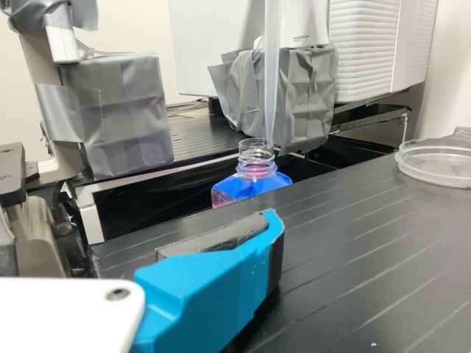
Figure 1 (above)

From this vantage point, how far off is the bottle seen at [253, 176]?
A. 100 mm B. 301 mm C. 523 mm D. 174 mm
B
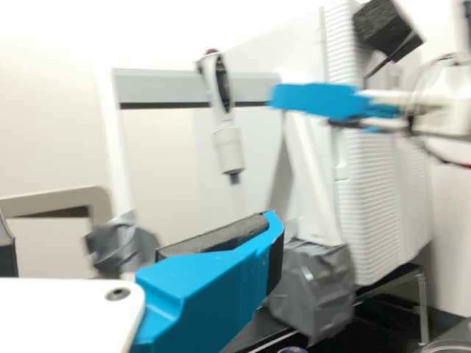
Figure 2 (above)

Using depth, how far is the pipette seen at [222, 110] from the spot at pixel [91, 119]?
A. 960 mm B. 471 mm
A
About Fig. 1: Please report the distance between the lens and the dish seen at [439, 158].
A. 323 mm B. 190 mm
A
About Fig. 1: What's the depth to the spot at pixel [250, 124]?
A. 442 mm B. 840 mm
A
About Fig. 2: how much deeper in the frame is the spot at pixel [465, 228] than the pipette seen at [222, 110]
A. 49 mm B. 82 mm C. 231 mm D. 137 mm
C
